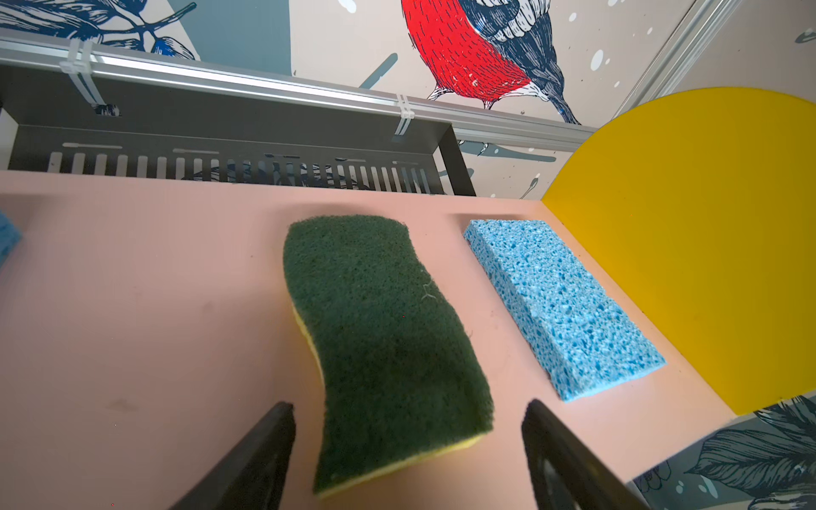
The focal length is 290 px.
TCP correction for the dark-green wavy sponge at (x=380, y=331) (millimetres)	11 left; 9 up
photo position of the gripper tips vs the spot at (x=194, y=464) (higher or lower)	higher
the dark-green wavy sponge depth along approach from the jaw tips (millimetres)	27
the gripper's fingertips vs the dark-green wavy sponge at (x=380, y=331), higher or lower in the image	lower
